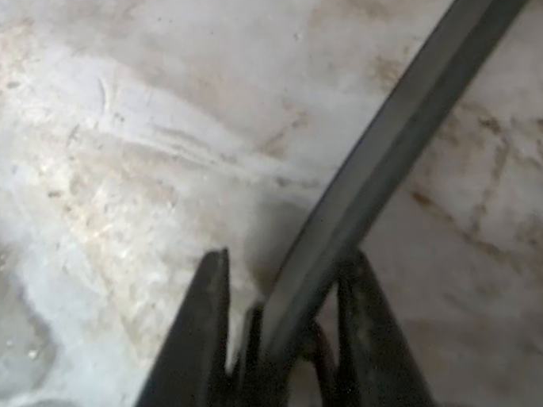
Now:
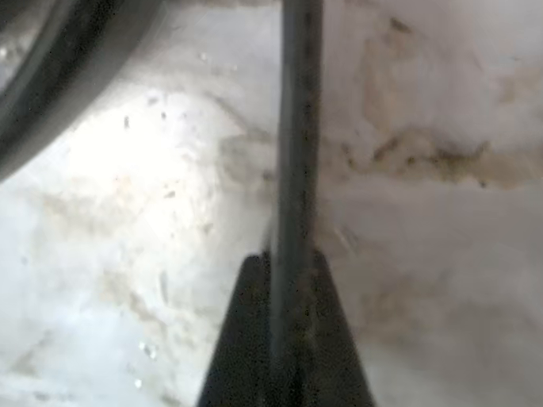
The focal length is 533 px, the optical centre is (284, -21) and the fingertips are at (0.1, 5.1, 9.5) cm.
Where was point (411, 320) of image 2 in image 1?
out of view
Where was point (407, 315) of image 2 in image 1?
out of view
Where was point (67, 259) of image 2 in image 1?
[341, 40]
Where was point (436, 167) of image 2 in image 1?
out of view
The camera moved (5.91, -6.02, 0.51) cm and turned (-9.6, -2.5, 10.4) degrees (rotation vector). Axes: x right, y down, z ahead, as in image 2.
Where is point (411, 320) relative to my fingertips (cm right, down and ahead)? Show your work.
Same point in image 1: out of view, so can't triangulate
Estimated depth ≈ 9.5 cm
Right of the camera ≈ 2.3 cm
Down from the camera ≈ 5.7 cm
From the fingertips = (right, down, depth) - fingertips = (2.3, 5.7, 9.5) - (0.1, 5.1, 9.5) = (2.2, 0.6, 0.0) cm
Between the fingers? maybe
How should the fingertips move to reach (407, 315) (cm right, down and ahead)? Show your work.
Same point in image 1: out of view, so can't triangulate
Estimated depth ≈ 9.5 cm
Right of the camera ≈ 2.2 cm
Down from the camera ≈ 5.6 cm
From the fingertips = (right, down, depth) - fingertips = (2.2, 5.6, 9.5) - (0.1, 5.1, 9.5) = (2.1, 0.5, 0.0) cm
Between the fingers? maybe
